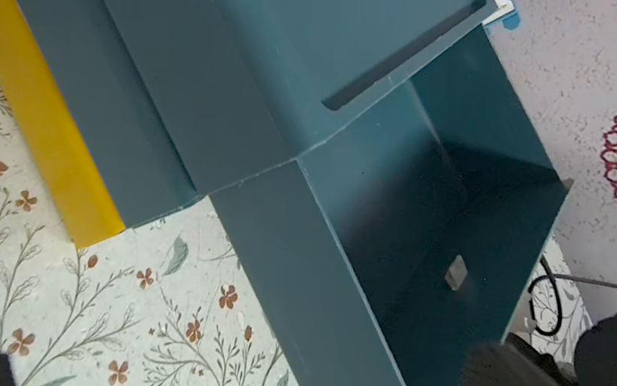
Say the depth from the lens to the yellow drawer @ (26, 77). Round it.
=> ~27cm.
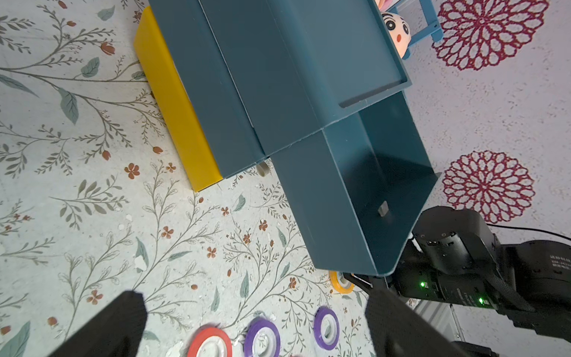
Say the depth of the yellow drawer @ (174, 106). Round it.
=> ~27cm.
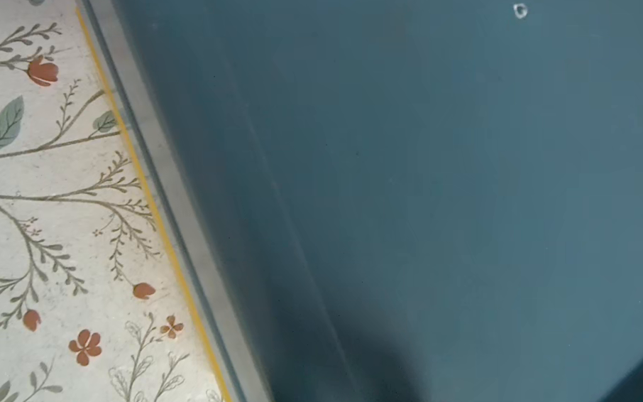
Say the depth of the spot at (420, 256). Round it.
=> ~10cm.
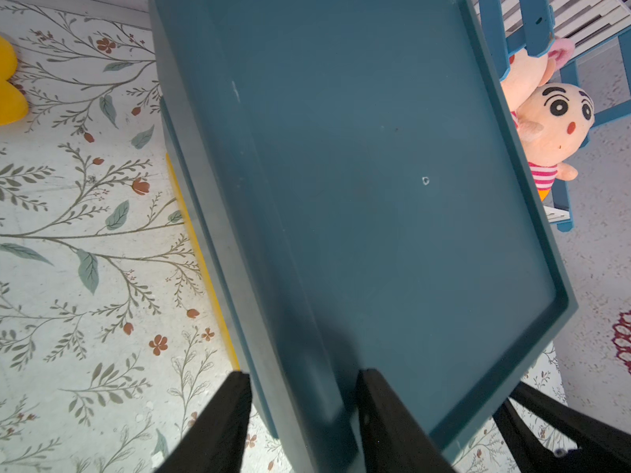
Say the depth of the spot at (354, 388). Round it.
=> ~9cm.
